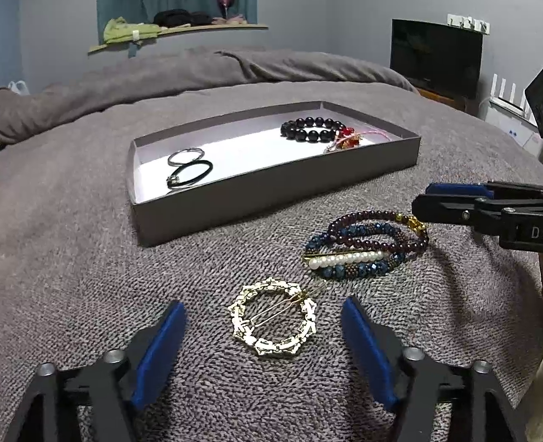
(1) Which is the closer of the two, pixel (427, 74) or pixel (152, 285)? Reply in plain English.
Solution: Pixel (152, 285), I think.
(2) Can you tell how far pixel (470, 270) is from the camera? Reply in plain English.
Solution: Roughly 14.4 centimeters from the viewpoint.
(3) Range to pixel (331, 98)? Reply in plain English.
Solution: I'd estimate 57.4 centimeters.
